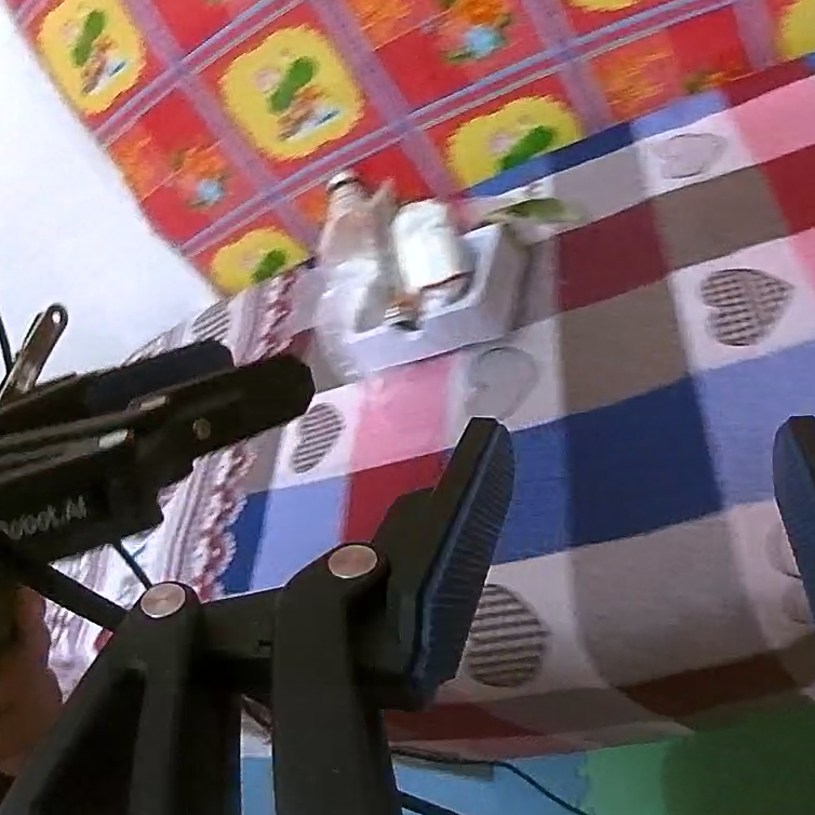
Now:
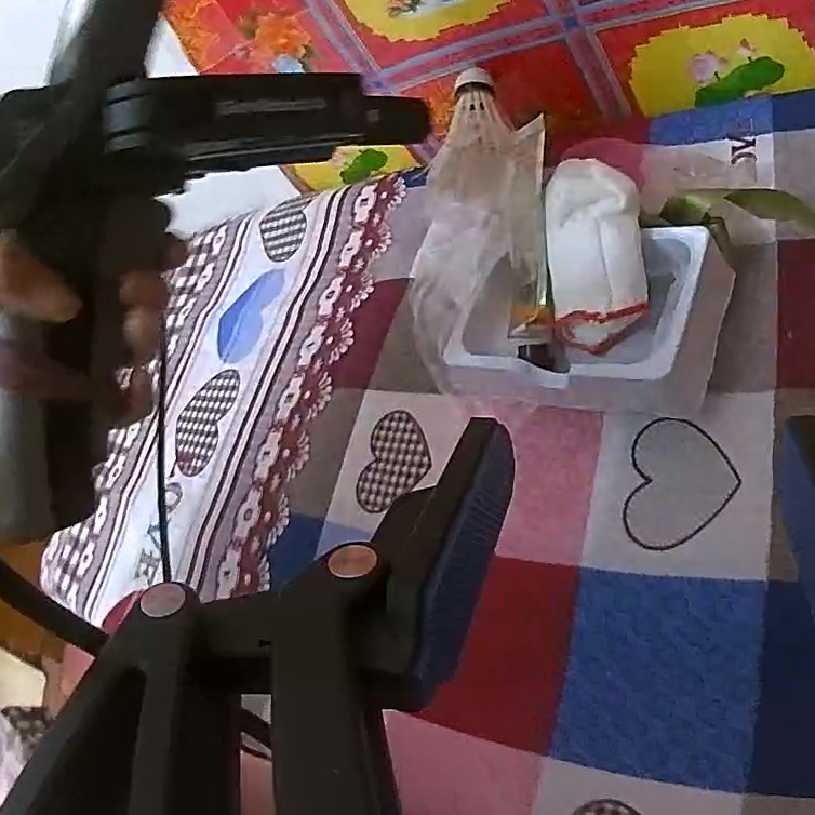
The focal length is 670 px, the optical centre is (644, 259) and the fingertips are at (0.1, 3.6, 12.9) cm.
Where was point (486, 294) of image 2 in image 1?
[364, 304]
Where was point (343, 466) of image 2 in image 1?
[281, 452]
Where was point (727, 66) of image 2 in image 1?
[515, 138]
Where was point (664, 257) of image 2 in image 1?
[472, 245]
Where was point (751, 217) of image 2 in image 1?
[535, 224]
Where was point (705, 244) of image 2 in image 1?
[497, 233]
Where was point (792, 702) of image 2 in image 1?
[591, 481]
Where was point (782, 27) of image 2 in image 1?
[546, 102]
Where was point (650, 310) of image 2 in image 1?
[473, 284]
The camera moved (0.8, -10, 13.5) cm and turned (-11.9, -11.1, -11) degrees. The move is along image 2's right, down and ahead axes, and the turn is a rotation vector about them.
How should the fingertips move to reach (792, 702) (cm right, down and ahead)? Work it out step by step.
Same point in image 1: (591, 481)
Lens distortion: too large to triangulate
Depth by eye ~ 17.3 cm
Right of the camera ~ 4.7 cm
Down from the camera ~ 13.9 cm
From the fingertips = (right, down, depth) - fingertips = (4.7, 13.9, 17.3) - (0.1, 3.6, 12.9) = (4.6, 10.3, 4.4) cm
Between the fingers? no
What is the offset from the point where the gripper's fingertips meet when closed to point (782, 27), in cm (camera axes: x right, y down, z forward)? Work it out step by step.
Same point in image 1: (546, 102)
Lens distortion: too large to triangulate
Depth by eye ~ 32.8 cm
Right of the camera ~ 7.1 cm
Down from the camera ~ -12.1 cm
From the fingertips = (right, down, depth) - fingertips = (7.1, -12.1, 32.8) - (0.1, 3.6, 12.9) = (7.0, -15.7, 19.9) cm
Between the fingers? no
